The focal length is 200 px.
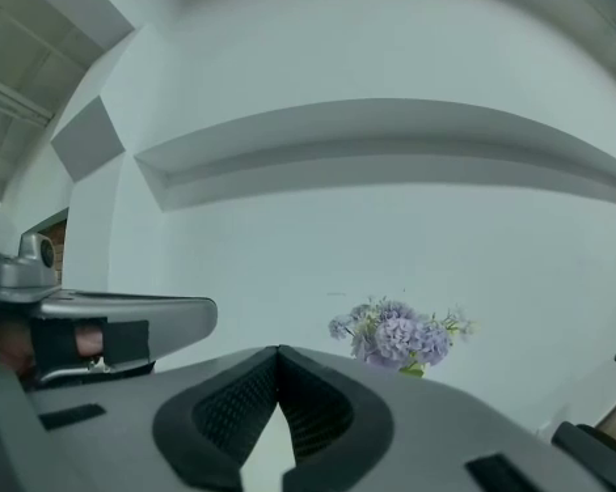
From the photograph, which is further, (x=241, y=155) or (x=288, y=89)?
(x=241, y=155)

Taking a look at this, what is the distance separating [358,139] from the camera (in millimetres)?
563

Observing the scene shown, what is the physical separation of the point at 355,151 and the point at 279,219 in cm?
30.8

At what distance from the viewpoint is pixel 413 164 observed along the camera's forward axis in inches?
21.35

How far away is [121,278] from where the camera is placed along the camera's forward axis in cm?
46.2

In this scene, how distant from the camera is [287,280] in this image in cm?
53.0

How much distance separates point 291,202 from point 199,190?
1.091 feet

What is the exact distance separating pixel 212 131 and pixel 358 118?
0.393 metres

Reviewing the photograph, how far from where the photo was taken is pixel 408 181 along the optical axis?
53.7cm

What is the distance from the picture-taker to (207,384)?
0.201 ft

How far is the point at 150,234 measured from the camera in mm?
562

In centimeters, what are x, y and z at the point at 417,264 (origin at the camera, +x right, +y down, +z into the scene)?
(29.0, 4.8, 49.9)

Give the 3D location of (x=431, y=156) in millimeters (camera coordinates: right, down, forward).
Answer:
(382, -271, 540)

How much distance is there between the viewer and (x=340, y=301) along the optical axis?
0.506 m

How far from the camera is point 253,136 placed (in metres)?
0.512

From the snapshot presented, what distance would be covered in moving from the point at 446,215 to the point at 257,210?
0.544m

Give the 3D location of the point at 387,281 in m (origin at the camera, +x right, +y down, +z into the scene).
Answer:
(0.207, 0.092, 0.501)

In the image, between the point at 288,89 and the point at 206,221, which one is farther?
the point at 206,221

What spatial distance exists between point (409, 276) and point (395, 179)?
0.271 metres

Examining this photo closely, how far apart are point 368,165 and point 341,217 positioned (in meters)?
0.182
